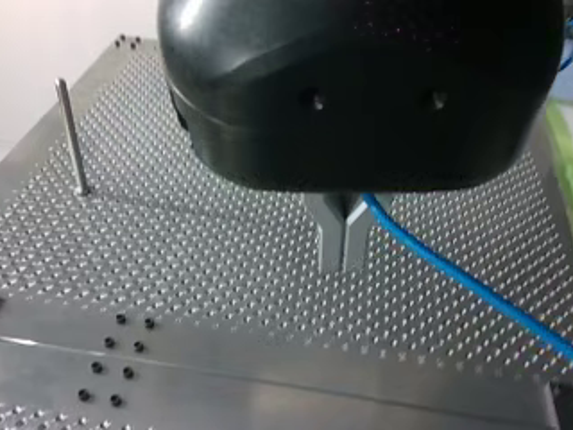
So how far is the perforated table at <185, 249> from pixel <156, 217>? around 71 millimeters
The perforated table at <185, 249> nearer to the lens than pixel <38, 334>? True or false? false
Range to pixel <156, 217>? around 700 millimeters
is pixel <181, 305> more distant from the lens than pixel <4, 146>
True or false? false
